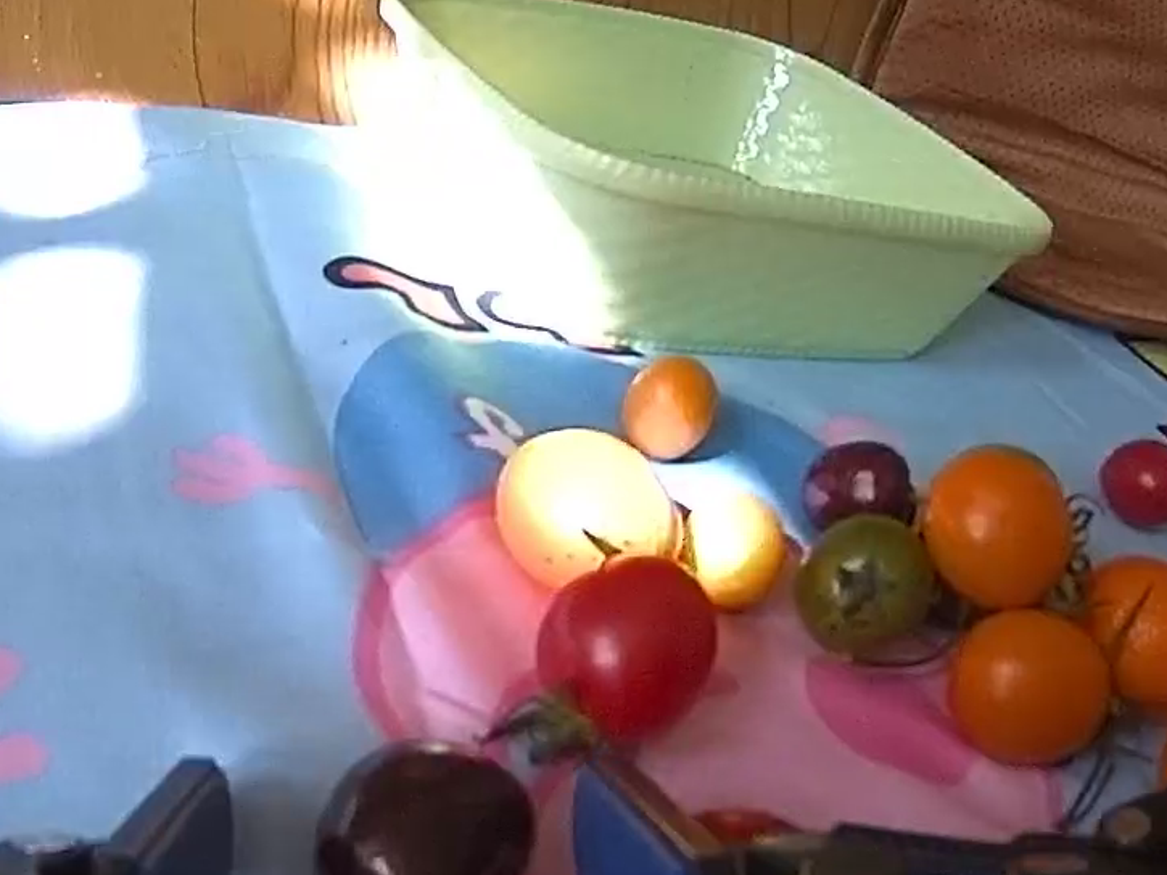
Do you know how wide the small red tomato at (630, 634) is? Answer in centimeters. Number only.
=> 2.8
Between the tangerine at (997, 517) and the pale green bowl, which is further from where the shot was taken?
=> pale green bowl
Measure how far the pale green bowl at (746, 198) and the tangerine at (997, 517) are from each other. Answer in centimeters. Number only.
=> 9.6
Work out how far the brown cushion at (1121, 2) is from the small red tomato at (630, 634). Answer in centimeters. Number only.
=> 48.6
